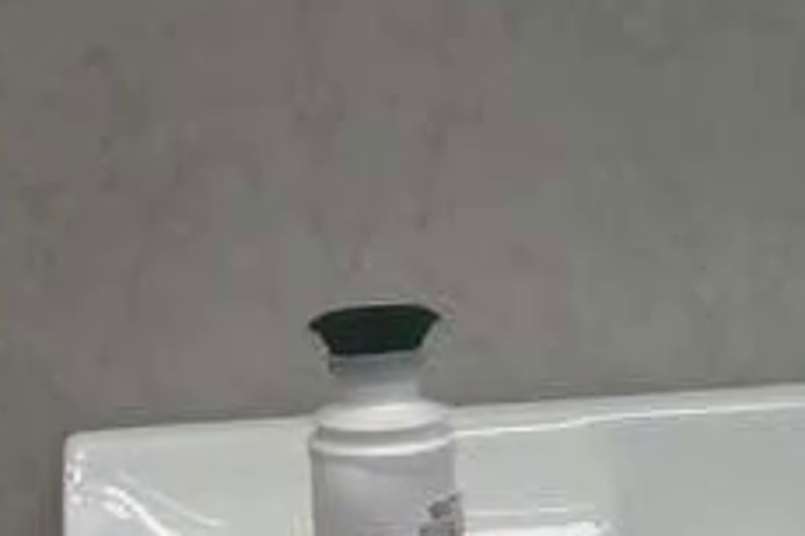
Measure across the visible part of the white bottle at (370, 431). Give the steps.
Physical size ≈ 3.6 cm
Opposite edges: (310, 439), (448, 422)
Apparent size = √((448 - 310)² + (439 - 422)²) = 139 px
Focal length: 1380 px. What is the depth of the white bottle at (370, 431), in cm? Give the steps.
Distance = focal length × physical size / apparent size = 1380 × 3.6 / 139 = 35.7 cm
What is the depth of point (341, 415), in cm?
36.1
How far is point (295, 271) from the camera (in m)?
0.547
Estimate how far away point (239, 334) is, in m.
0.550
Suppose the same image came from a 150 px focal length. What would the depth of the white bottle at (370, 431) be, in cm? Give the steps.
Distance = focal length × physical size / apparent size = 150 × 3.6 / 139 = 3.9 cm
